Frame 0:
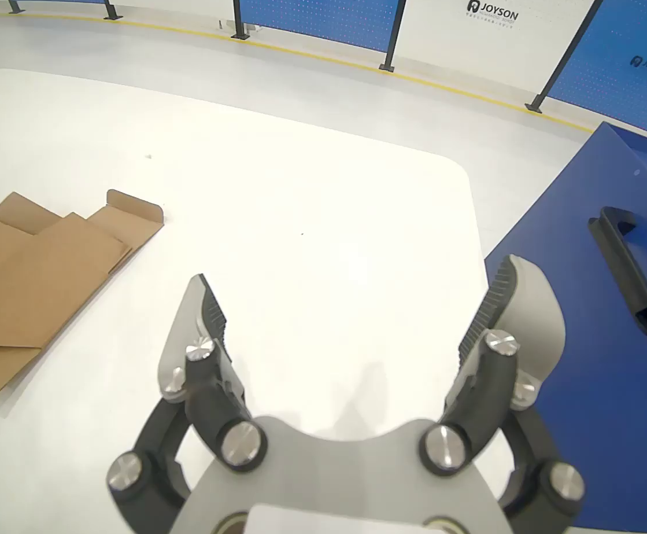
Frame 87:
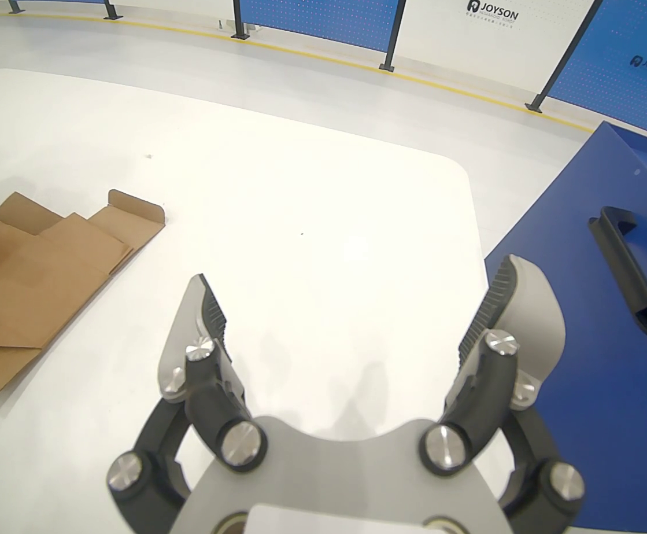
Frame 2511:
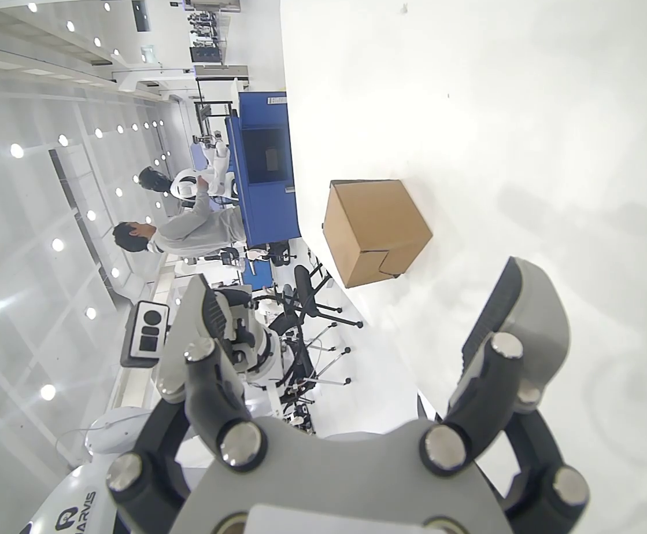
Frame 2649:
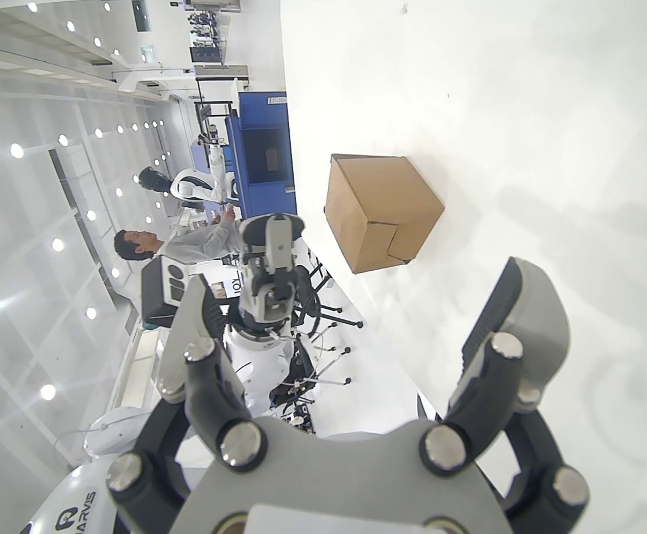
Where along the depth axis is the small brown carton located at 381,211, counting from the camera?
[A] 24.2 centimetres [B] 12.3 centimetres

A

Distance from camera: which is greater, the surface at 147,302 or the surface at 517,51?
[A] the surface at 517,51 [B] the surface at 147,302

B

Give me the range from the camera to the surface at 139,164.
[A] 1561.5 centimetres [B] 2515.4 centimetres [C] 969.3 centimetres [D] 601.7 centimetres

D

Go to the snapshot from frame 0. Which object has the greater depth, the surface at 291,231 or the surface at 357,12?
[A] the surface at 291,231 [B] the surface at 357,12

B

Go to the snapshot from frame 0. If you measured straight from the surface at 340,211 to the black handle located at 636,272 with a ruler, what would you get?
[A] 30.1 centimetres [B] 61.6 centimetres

A

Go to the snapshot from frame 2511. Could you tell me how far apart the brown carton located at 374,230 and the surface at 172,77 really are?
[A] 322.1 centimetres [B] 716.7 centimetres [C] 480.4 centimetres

B

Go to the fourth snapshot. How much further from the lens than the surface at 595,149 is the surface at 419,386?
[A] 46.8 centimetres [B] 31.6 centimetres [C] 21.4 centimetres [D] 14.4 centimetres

C

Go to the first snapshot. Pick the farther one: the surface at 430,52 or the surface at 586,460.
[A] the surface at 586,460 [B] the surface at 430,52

B

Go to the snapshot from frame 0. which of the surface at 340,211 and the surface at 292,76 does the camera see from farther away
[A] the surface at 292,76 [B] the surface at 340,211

A

